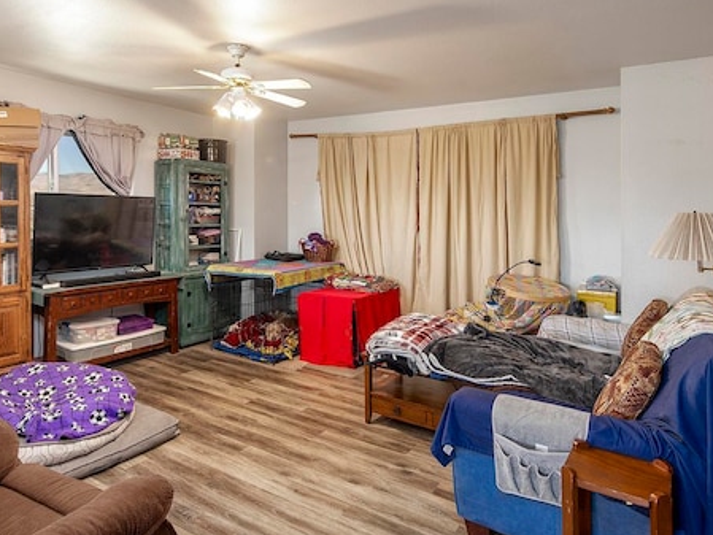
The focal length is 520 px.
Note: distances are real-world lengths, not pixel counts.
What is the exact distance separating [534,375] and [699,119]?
225 centimetres

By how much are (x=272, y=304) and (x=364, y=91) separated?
8.34 ft

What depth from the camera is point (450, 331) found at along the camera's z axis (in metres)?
3.63

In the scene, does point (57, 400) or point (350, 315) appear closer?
point (57, 400)

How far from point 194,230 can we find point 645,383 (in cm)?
439

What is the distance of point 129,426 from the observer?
2989 millimetres

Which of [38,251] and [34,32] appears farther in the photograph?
[38,251]

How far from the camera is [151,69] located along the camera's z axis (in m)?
3.74

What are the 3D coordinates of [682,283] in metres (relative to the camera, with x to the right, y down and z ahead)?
(2.24, 0.11, 3.86)

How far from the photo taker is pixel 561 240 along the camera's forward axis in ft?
16.4

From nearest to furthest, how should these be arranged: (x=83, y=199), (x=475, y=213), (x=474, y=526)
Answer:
(x=474, y=526)
(x=83, y=199)
(x=475, y=213)

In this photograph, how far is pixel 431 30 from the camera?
124 inches

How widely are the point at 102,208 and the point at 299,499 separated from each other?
3173 millimetres

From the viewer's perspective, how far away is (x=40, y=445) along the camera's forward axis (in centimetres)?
252

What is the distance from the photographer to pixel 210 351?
4982mm

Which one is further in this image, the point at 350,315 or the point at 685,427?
the point at 350,315

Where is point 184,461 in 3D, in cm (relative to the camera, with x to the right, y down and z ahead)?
(-97, 109, 282)

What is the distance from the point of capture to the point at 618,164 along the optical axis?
15.6 feet

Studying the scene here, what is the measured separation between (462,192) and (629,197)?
1609mm

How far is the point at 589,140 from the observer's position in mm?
4847

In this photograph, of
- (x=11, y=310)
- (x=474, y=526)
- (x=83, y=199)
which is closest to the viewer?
(x=474, y=526)

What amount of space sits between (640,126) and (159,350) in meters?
4.42

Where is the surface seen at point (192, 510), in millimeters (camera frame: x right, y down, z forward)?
(-774, 1147, 2361)
